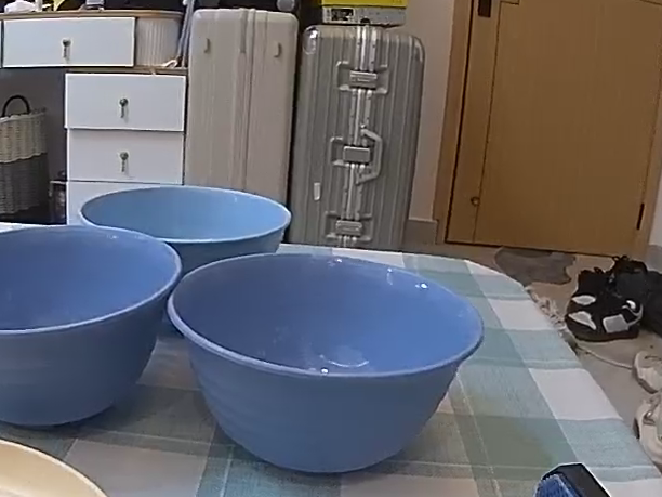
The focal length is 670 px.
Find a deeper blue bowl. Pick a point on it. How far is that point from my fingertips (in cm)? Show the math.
Where the fingertips would meet: at (266, 464), depth ≈ 12.9 cm
Deeper blue bowl: at (322, 378), depth ≈ 29.4 cm
Forward = object depth − fingertip depth = 29.4 − 12.9 = 16.5 cm
Right of the fingertips ≈ 2.6 cm
Down from the fingertips ≈ 0.7 cm
Straight-line distance = √(forward² + right² + down²) = √(16.5² + 2.6² + 0.7²) = 16.7 cm
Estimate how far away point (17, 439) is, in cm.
36.1
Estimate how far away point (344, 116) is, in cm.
201.4
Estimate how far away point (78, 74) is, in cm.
202.3
